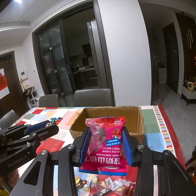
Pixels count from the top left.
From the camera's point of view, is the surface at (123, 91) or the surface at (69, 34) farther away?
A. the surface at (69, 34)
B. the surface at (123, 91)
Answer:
A. the surface at (69, 34)
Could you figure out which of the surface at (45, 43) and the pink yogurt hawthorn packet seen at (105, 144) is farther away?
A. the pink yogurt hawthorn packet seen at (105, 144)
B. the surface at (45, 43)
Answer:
B. the surface at (45, 43)
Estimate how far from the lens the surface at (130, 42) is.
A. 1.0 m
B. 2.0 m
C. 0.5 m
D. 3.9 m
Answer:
A. 1.0 m
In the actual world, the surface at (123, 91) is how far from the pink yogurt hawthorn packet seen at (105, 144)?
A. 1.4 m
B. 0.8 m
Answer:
A. 1.4 m
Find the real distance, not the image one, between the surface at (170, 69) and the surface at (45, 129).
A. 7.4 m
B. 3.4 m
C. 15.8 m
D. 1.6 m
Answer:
B. 3.4 m
